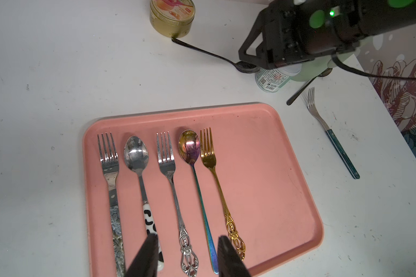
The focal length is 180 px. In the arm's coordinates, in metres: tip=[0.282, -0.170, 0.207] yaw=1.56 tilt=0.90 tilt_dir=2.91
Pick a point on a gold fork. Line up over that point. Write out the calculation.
Gold fork: pixel (208, 155)
Going straight down, the gripper lands at: (155, 228)
Gap right in the picture: about 0.088 m
Gap up in the picture: about 0.111 m
Picture right, in the arm's axes = (cos(yaw), sin(yaw)) = (cos(1.56), sin(1.56)) = (0.011, 1.000)
Picture up, in the arm's axes = (-sin(yaw), cos(yaw)) = (-1.000, 0.011)
Move = gap right * picture right + gap up * picture up = 0.088 * (0.011, 1.000) + 0.111 * (-1.000, 0.011) = (-0.110, 0.089) m
New position = tip + move = (0.282, -0.170) + (-0.110, 0.089) = (0.172, -0.081) m
Length of the move = sqrt((-0.110)^2 + 0.089^2) = 0.141 m
Lined up already (within 0.02 m)? 0.141 >= 0.02, so no
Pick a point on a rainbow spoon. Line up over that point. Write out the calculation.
Rainbow spoon: pixel (189, 145)
Going straight down, the gripper lands at: (155, 228)
Gap right in the picture: about 0.047 m
Gap up in the picture: about 0.118 m
Picture right, in the arm's axes = (cos(yaw), sin(yaw)) = (cos(1.56), sin(1.56)) = (0.011, 1.000)
Picture up, in the arm's axes = (-sin(yaw), cos(yaw)) = (-1.000, 0.011)
Move = gap right * picture right + gap up * picture up = 0.047 * (0.011, 1.000) + 0.118 * (-1.000, 0.011) = (-0.117, 0.048) m
New position = tip + move = (0.282, -0.170) + (-0.117, 0.048) = (0.165, -0.122) m
Length of the move = sqrt((-0.117)^2 + 0.048^2) = 0.126 m
Lined up already (within 0.02 m)? 0.126 >= 0.02, so no
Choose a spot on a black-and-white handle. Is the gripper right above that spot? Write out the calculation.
Black-and-white handle: pixel (149, 221)
Going straight down, the gripper lands at: (155, 228)
Gap right in the picture: about -0.009 m
Gap up in the picture: about 0.008 m
Picture right, in the arm's axes = (cos(yaw), sin(yaw)) = (cos(1.56), sin(1.56)) = (0.011, 1.000)
Picture up, in the arm's axes = (-sin(yaw), cos(yaw)) = (-1.000, 0.011)
Move = gap right * picture right + gap up * picture up = -0.009 * (0.011, 1.000) + 0.008 * (-1.000, 0.011) = (-0.008, -0.009) m
New position = tip + move = (0.282, -0.170) + (-0.008, -0.009) = (0.274, -0.179) m
Length of the move = sqrt((-0.008)^2 + (-0.009)^2) = 0.012 m
Lined up (within 0.02 m)? 0.012 < 0.02, so yes
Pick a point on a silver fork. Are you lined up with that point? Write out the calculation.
Silver fork: pixel (166, 160)
Going straight down, the gripper lands at: (155, 228)
Gap right in the picture: about 0.011 m
Gap up in the picture: about 0.098 m
Picture right, in the arm's axes = (cos(yaw), sin(yaw)) = (cos(1.56), sin(1.56)) = (0.011, 1.000)
Picture up, in the arm's axes = (-sin(yaw), cos(yaw)) = (-1.000, 0.011)
Move = gap right * picture right + gap up * picture up = 0.011 * (0.011, 1.000) + 0.098 * (-1.000, 0.011) = (-0.098, 0.012) m
New position = tip + move = (0.282, -0.170) + (-0.098, 0.012) = (0.184, -0.158) m
Length of the move = sqrt((-0.098)^2 + 0.012^2) = 0.099 m
Lined up (within 0.02 m)? 0.099 >= 0.02, so no
